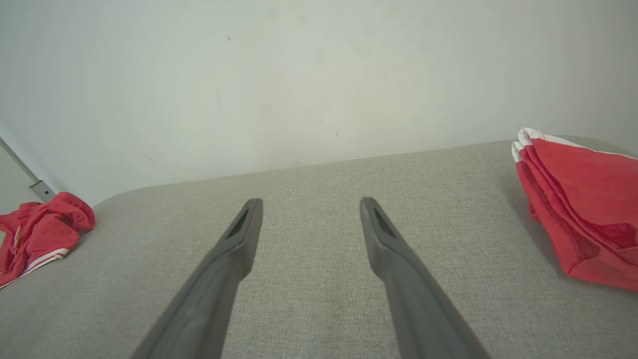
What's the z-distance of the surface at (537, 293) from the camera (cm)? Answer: 17.8 cm.
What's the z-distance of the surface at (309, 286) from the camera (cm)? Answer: 22.6 cm.
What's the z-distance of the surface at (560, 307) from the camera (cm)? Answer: 16.6 cm.
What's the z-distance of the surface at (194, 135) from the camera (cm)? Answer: 62.6 cm.
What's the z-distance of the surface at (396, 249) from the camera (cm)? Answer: 7.9 cm.
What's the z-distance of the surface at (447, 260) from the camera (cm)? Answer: 21.7 cm.
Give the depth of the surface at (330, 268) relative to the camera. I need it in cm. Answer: 23.6 cm.
